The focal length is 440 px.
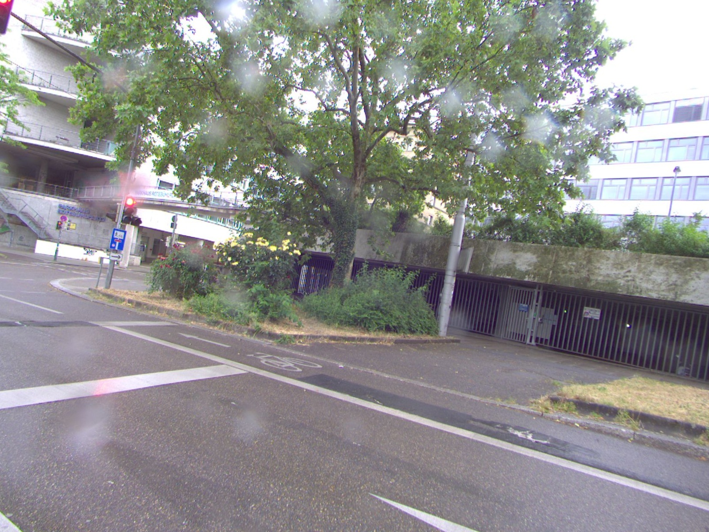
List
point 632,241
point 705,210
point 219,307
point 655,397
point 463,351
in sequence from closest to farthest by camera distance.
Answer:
point 655,397 < point 219,307 < point 463,351 < point 632,241 < point 705,210

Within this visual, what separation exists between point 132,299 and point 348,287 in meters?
6.51

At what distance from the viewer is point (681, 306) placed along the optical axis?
1644 centimetres

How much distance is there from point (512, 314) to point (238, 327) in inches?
537

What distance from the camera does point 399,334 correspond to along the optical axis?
13.3 metres

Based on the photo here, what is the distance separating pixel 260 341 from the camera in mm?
9305

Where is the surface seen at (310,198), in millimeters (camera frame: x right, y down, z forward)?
(-1837, -2724, 18426)

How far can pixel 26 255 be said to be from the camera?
30.7 meters

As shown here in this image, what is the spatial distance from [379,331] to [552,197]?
223 inches

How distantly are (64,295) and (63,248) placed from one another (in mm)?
26833

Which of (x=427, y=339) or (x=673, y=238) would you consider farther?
(x=673, y=238)

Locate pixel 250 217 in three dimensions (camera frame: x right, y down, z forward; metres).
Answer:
(-5.94, -2.62, 24.73)

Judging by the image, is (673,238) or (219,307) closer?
(219,307)

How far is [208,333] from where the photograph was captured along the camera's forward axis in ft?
30.8

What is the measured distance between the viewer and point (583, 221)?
59.0 ft

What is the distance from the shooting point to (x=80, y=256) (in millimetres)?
35381

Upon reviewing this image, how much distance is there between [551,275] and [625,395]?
33.8ft

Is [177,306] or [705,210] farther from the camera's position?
[705,210]

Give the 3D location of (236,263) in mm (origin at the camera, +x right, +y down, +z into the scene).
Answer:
(-3025, -65, 11147)

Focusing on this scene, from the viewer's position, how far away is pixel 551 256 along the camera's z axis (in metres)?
17.9

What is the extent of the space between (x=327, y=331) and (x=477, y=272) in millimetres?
10109

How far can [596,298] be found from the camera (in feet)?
67.4

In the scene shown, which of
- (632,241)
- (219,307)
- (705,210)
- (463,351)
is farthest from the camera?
(705,210)
